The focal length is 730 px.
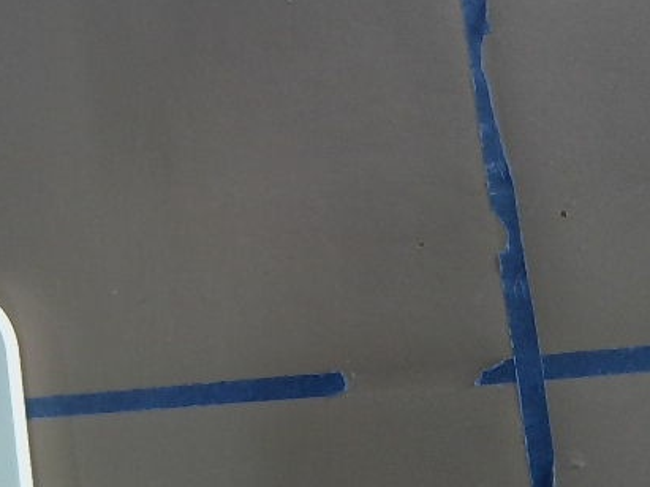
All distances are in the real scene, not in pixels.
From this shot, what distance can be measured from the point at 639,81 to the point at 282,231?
0.152 m

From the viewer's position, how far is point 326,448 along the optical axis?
1.021 feet

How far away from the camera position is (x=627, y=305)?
11.32 inches

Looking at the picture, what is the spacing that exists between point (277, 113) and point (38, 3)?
132 mm

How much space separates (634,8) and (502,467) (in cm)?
18.5

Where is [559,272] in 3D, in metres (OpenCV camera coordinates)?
(0.090, 0.011, 0.292)

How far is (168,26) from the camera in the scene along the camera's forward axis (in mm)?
322

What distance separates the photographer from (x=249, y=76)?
315 mm

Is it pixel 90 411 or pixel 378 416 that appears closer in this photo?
pixel 378 416

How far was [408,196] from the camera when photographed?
0.992ft

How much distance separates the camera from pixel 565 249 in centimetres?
29.1

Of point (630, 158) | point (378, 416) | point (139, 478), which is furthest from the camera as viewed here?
point (139, 478)

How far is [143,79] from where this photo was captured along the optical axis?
1.066 feet

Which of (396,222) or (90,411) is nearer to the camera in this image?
(396,222)

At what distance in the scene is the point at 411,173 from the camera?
0.302 m

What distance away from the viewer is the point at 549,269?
293 mm

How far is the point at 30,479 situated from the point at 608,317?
0.261 meters

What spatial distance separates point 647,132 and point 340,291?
0.134 m

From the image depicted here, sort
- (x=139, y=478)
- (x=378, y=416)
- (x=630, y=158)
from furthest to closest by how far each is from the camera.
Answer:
(x=139, y=478), (x=378, y=416), (x=630, y=158)

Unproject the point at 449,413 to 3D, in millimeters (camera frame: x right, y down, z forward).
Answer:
(49, 67, 301)

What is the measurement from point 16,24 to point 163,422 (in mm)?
201

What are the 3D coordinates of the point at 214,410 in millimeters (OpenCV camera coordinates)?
(-48, 72, 320)
